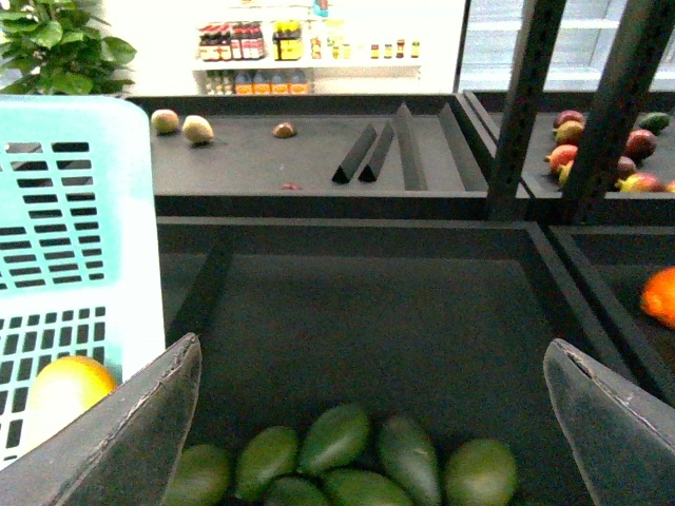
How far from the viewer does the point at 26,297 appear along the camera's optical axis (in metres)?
0.388

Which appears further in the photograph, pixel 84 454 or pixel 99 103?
pixel 99 103

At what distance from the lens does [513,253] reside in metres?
0.797

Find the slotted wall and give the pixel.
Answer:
(127, 232)

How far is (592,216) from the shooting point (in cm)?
77.2

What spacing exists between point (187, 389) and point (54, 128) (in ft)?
1.010

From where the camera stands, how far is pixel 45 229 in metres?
0.366

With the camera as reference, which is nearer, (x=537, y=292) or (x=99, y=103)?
(x=99, y=103)

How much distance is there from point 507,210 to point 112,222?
681 millimetres

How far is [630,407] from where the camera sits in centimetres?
7.4

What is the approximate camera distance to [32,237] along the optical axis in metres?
0.356

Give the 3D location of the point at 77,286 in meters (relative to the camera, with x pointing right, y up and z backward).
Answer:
(-0.250, -0.027, -0.400)

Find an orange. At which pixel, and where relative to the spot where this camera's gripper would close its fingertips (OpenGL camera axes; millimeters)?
[659,296], offset (478, -36, -527)

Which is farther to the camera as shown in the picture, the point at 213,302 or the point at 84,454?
the point at 213,302

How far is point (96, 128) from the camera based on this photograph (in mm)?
317

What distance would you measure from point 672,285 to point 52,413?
78.4cm

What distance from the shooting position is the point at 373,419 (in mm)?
514

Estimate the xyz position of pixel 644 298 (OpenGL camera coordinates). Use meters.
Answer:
(0.483, -0.064, -0.654)
